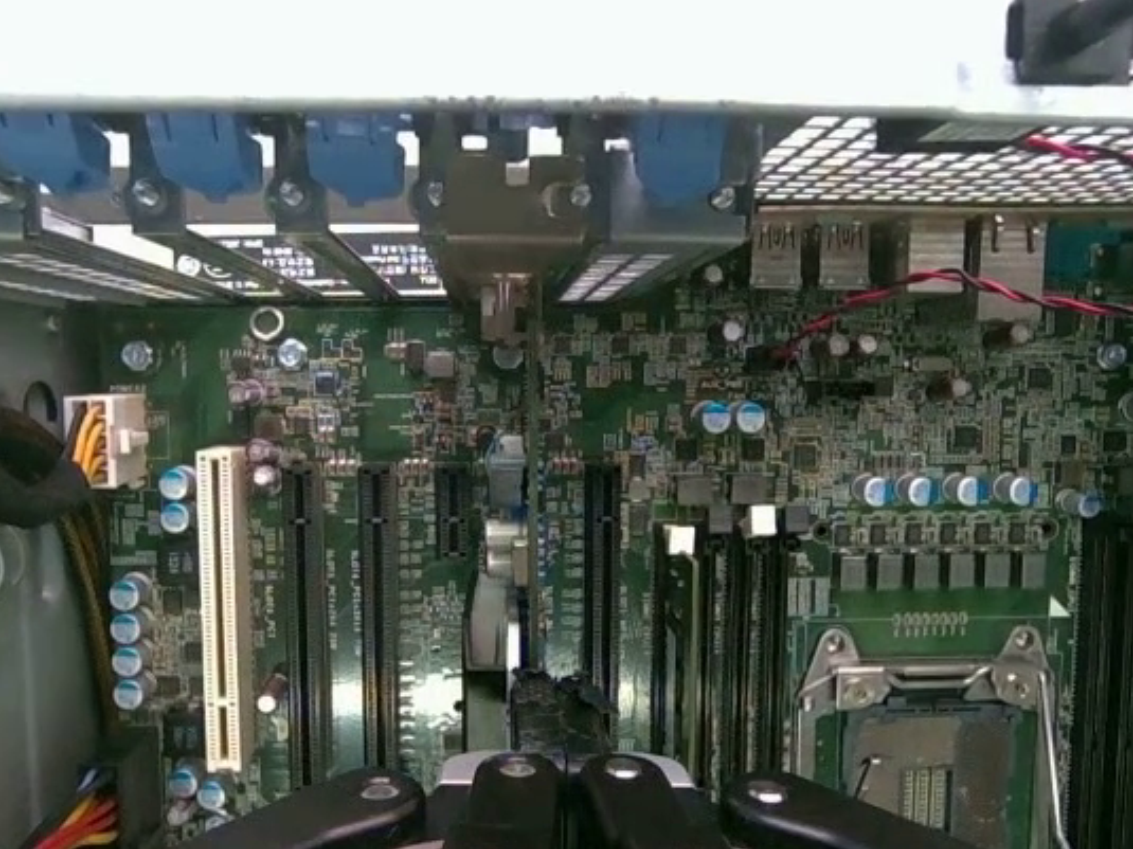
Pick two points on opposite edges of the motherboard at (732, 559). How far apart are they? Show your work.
Actual size ≈ 27.5 cm
Edges: (112, 535), (1081, 574)
Size in pixels = √((1081 − 112)² + (574 − 535)²) = 970 px
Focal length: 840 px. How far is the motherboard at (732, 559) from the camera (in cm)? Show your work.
Distance = focal length × actual size ÷ size in pixels = 840 × 27.5 ÷ 970 = 23.8 cm
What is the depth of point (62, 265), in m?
0.147
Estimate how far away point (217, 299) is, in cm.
21.8
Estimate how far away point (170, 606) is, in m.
0.229
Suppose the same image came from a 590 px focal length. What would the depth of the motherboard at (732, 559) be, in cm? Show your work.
Distance = focal length × actual size ÷ size in pixels = 590 × 27.5 ÷ 970 = 16.7 cm
